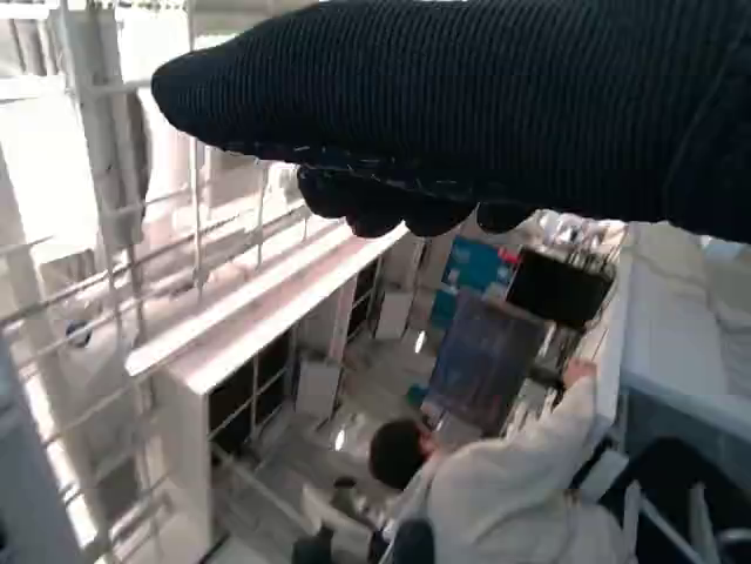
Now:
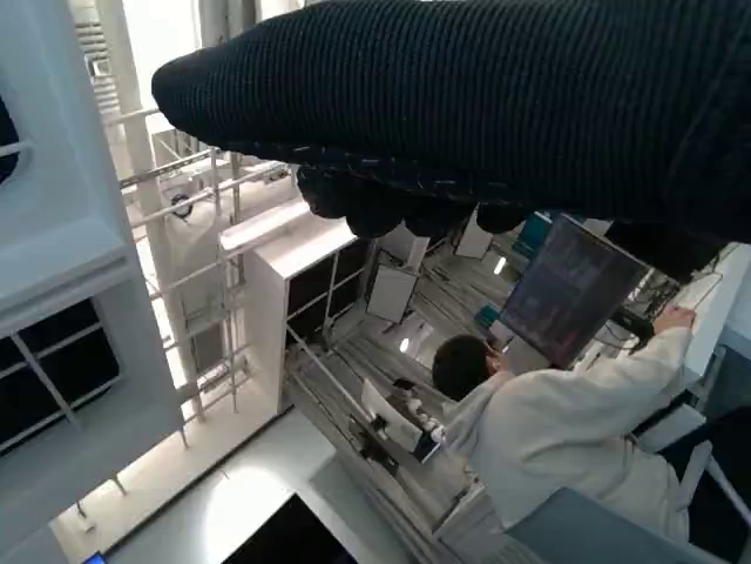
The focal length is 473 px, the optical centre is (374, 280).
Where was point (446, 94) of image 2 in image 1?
on the gripper
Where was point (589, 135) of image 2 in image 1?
on the gripper
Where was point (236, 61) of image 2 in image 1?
on the gripper
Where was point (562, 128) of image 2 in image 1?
on the gripper
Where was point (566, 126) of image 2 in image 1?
on the gripper
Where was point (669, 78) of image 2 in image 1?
on the gripper
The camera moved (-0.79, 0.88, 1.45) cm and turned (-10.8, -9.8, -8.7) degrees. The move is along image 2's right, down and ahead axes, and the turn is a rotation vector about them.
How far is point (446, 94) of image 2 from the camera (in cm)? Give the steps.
Match in image 1: it moves with the camera, so can't triangulate
Depth by eye ≈ 6.5 cm
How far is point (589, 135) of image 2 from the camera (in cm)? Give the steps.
Match in image 1: it moves with the camera, so can't triangulate
Depth by eye ≈ 5.9 cm
